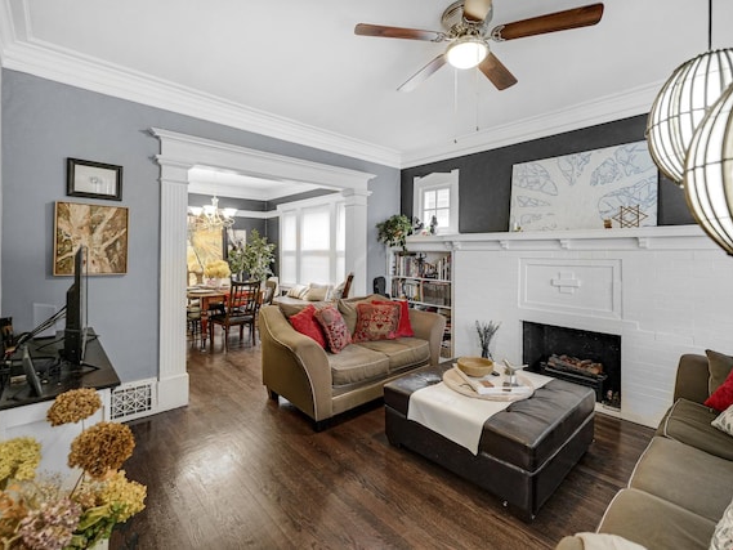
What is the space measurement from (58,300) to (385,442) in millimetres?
2604

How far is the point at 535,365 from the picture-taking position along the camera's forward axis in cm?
373

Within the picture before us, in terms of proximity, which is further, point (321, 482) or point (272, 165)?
point (272, 165)

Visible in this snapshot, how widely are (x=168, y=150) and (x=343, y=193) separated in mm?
2148

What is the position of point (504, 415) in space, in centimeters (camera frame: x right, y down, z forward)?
(79, 80, 208)

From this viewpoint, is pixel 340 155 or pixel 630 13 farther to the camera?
pixel 340 155

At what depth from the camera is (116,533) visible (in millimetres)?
1759

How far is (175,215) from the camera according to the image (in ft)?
10.2

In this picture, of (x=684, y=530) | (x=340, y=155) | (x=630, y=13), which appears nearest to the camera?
(x=684, y=530)

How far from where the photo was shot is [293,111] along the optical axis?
11.6 feet

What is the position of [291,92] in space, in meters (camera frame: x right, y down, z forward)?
(-0.64, -1.58, 3.13)

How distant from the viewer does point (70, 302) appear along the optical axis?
174 cm

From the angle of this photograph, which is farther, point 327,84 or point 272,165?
point 272,165

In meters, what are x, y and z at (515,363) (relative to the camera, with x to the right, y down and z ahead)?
(1.55, 0.92, 3.77)

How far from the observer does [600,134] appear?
3326 mm

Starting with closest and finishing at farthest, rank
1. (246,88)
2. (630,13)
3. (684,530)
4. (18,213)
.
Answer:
1. (684,530)
2. (630,13)
3. (18,213)
4. (246,88)

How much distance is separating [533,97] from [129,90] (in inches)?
133

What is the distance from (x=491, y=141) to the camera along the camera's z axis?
407 centimetres

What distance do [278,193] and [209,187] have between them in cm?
133

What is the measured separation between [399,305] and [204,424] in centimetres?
213

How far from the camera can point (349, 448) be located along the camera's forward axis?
2.55 m

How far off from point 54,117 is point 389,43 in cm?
242

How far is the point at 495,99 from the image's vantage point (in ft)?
10.7
